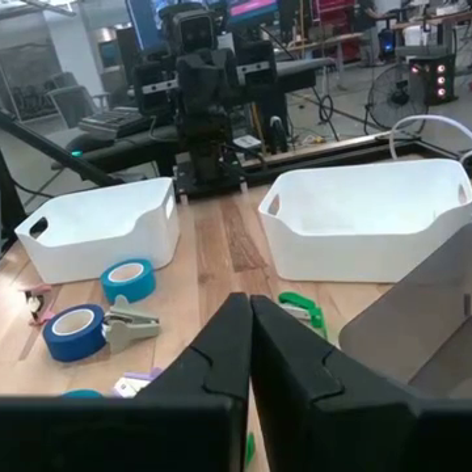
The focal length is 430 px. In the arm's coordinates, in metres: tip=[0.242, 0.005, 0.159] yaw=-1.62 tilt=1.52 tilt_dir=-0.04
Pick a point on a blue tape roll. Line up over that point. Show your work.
Blue tape roll: at (72, 333)
Spot straight below the gripper: below the image
Offset right in the image ≈ -0.174 m
Offset up in the image ≈ 0.240 m
Image right, in the arm's axes = (cos(yaw), sin(yaw)) = (cos(-1.62), sin(-1.62)) = (-0.049, -0.999)
Image up, in the arm's axes = (-sin(yaw), cos(yaw)) = (0.999, -0.049)
Move = offset right × image right + offset up × image up = -0.174 × (-0.049, -0.999) + 0.240 × (0.999, -0.049) = (0.248, 0.162) m
Goal = tip + move = (0.242, 0.005) + (0.248, 0.162) = (0.490, 0.167) m
Distance to move = √(0.248² + 0.162²) = 0.296 m
Lined up before moving (within 0.02 m)? 0.296 ≥ 0.02, so no
